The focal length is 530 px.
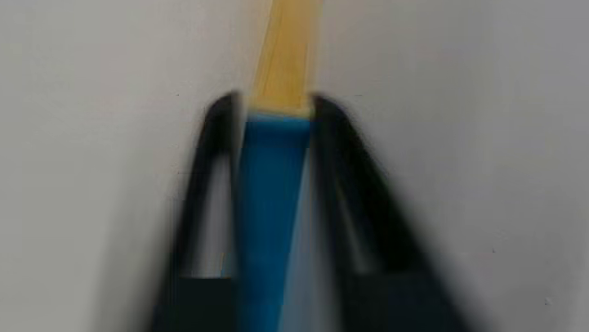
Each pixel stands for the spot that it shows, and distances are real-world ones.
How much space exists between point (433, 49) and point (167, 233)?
0.080 metres

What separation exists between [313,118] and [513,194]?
0.057 metres

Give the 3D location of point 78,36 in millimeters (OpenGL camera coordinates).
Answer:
(-54, 32, -125)

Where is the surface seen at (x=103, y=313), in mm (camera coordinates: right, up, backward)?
(-47, -36, -126)

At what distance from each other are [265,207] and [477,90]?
0.063 m

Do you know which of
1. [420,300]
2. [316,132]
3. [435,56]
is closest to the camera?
[420,300]

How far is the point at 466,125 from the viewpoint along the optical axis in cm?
13.5

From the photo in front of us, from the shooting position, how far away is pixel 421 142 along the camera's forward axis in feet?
0.439

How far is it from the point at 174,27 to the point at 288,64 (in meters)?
0.031

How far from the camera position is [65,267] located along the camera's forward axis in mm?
125

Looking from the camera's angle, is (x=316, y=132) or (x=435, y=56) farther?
(x=435, y=56)

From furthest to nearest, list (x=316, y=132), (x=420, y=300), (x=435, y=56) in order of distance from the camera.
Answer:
1. (x=435, y=56)
2. (x=316, y=132)
3. (x=420, y=300)

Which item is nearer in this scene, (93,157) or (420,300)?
(420,300)

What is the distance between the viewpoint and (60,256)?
0.410 ft

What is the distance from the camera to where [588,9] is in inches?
5.43

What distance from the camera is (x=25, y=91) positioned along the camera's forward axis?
124 mm

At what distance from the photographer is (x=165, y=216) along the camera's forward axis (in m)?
0.128

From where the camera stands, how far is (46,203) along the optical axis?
125 millimetres

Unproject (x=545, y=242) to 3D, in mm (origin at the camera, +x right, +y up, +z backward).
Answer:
(61, -18, -137)

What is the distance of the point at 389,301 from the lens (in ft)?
0.250

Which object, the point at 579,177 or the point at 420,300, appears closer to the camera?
the point at 420,300

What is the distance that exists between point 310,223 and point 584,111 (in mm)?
76

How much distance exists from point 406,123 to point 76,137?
82 millimetres
